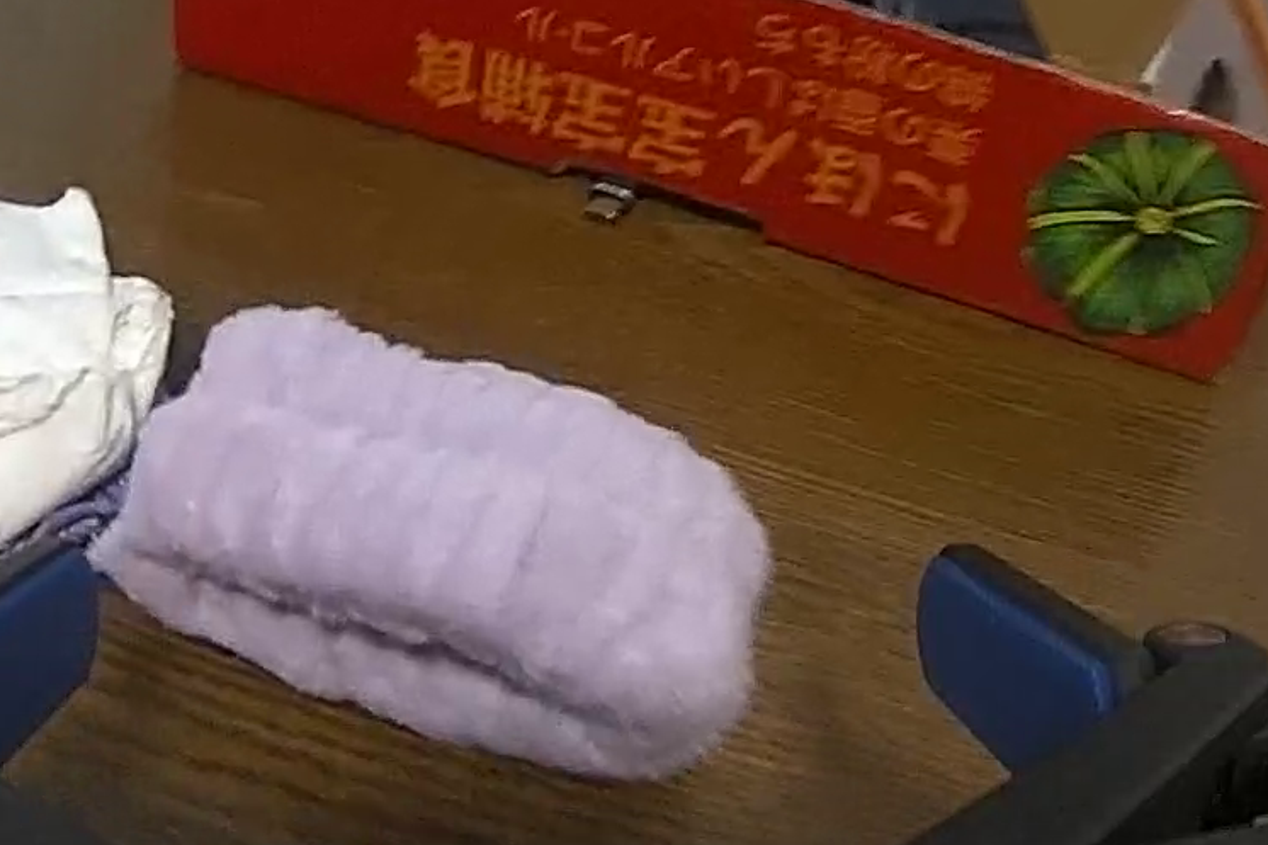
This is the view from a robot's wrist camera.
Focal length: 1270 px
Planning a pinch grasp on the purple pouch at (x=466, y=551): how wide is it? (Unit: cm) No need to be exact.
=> Approx. 5 centimetres.
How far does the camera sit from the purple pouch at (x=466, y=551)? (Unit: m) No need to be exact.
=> Approx. 0.16 metres.
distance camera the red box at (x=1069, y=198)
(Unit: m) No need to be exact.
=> Approx. 0.29 metres.
